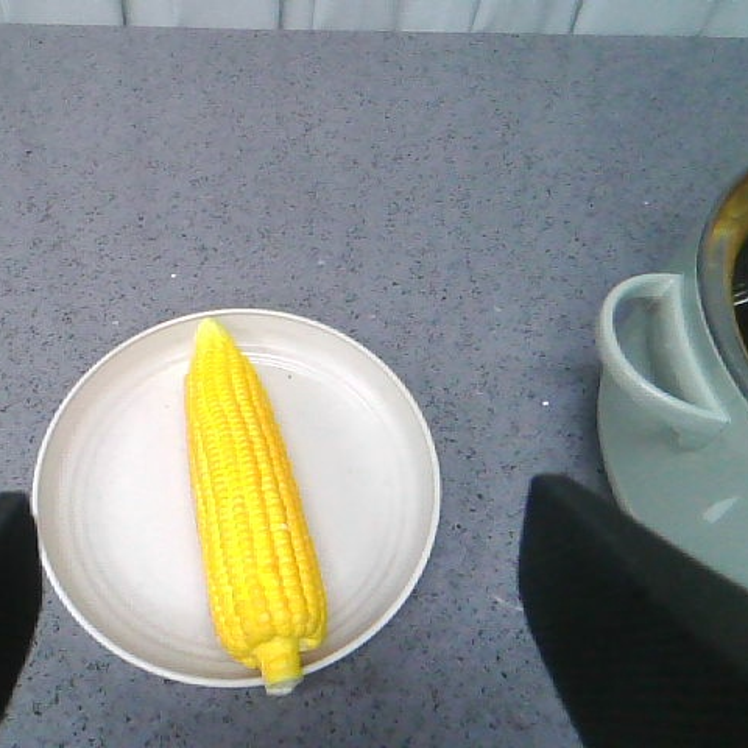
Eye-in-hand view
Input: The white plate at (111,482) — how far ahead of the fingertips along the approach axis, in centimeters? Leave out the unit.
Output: 24.2
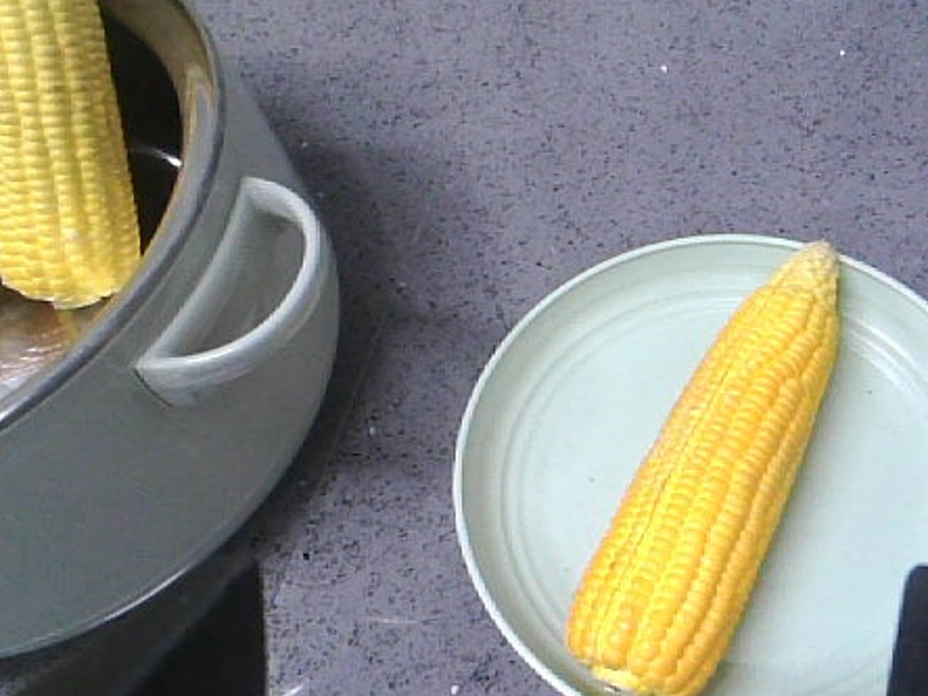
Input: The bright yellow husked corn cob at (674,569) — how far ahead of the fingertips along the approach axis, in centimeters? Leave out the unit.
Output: 18.2
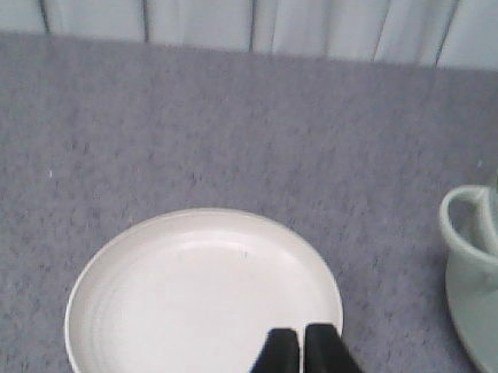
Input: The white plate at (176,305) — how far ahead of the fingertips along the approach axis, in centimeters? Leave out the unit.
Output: 28.4
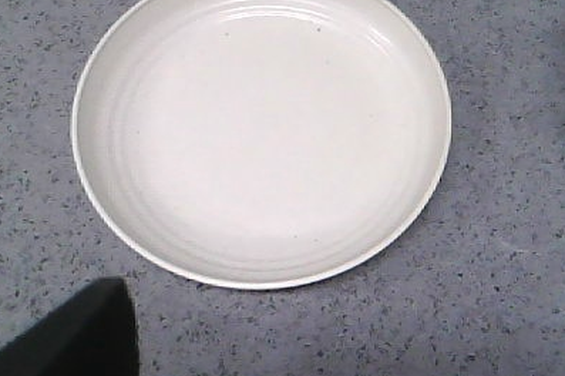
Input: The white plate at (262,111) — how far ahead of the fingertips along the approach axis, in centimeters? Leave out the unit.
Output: 27.2
